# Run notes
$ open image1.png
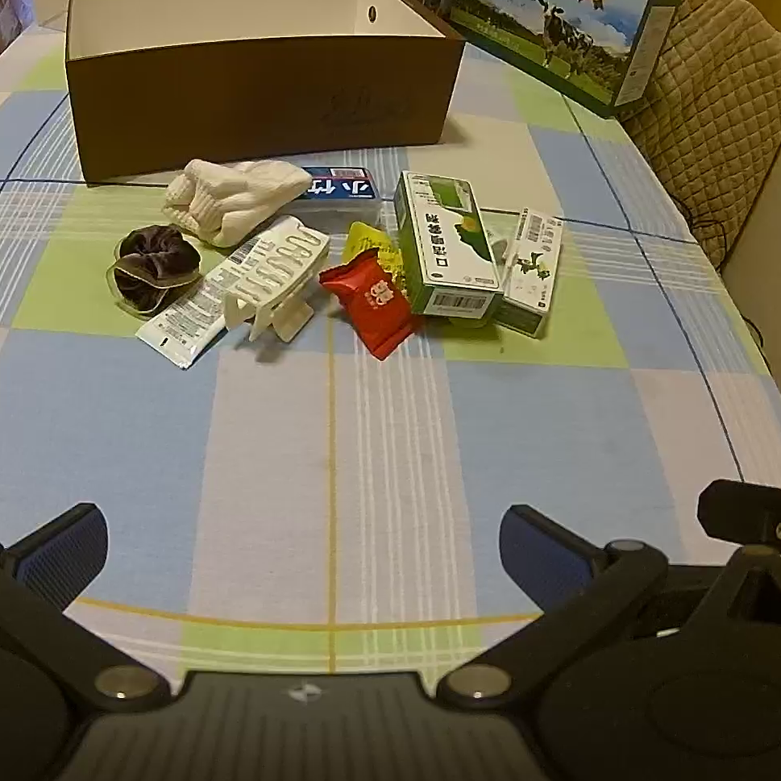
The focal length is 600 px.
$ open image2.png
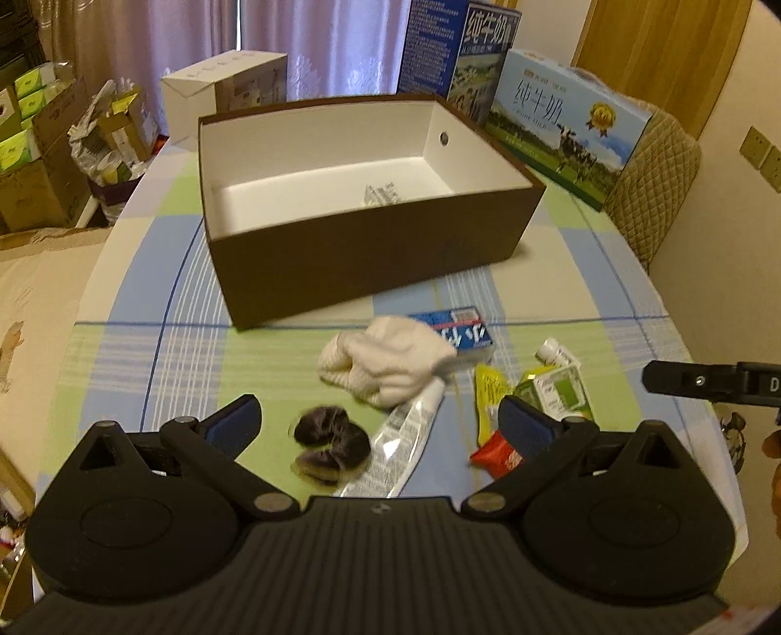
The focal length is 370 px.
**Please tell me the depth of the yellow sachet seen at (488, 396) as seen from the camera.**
The estimated depth of the yellow sachet seen at (488, 396) from the camera is 31.6cm.

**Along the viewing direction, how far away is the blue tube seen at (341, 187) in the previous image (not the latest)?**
From the lens, the blue tube seen at (341, 187) in the previous image (not the latest) is about 45.1cm away.

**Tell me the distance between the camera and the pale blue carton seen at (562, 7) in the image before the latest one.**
The pale blue carton seen at (562, 7) in the image before the latest one is at a depth of 60.1cm.

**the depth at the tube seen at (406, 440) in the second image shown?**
The depth of the tube seen at (406, 440) in the second image shown is 27.6cm.

